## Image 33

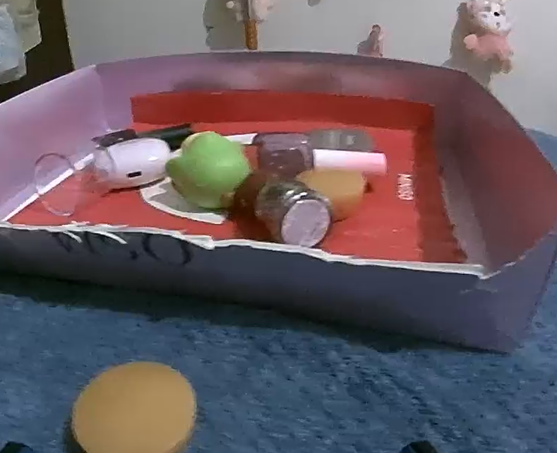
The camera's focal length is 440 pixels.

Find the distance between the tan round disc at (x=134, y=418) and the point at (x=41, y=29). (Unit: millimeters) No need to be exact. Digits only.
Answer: 1518
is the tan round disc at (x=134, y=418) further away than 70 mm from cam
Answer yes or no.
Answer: Yes.
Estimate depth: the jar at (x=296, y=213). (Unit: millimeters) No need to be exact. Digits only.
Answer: 191
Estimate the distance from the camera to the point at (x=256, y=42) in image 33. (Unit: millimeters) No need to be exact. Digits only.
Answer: 1231
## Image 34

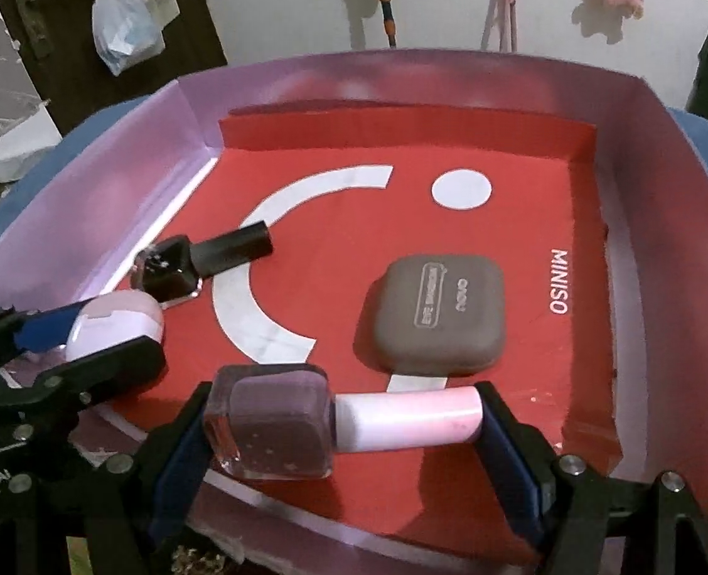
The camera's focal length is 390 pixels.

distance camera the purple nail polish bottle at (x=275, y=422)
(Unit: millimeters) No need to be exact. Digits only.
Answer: 93
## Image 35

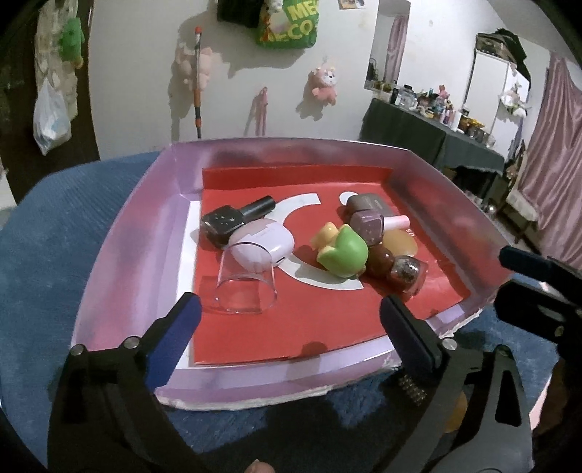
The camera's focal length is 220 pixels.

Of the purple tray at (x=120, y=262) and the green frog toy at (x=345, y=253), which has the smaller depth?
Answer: purple tray
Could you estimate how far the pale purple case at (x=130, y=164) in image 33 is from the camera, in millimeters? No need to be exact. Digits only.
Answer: 256
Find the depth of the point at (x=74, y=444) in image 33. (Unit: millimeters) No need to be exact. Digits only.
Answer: 113
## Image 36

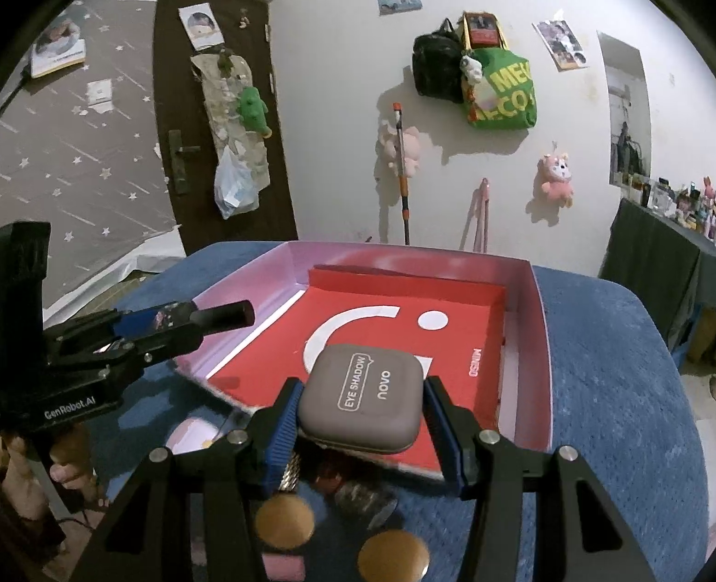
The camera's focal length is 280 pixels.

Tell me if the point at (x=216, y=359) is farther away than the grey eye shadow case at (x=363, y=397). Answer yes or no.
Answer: Yes.
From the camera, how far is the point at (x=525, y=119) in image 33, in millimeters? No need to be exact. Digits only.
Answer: 1331
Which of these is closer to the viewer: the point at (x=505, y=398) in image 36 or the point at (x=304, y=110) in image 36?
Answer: point at (x=505, y=398) in image 36
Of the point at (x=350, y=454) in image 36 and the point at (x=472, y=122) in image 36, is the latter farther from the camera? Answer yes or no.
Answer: Yes.
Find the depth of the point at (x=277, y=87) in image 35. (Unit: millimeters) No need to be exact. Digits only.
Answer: 1119
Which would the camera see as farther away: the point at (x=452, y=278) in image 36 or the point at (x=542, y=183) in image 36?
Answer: point at (x=542, y=183) in image 36
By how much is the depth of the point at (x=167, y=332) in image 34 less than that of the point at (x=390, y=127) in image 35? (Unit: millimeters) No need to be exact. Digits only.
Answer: 1053
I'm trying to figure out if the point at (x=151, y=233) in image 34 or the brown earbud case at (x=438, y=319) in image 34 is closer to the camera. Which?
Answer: brown earbud case at (x=438, y=319) in image 34
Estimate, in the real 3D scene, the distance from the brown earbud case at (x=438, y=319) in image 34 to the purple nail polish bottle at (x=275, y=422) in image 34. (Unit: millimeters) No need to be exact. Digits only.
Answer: 66
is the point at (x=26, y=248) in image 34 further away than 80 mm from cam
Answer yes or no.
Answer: Yes.
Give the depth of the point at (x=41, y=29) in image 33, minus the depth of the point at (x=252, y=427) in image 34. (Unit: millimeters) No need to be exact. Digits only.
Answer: 1114
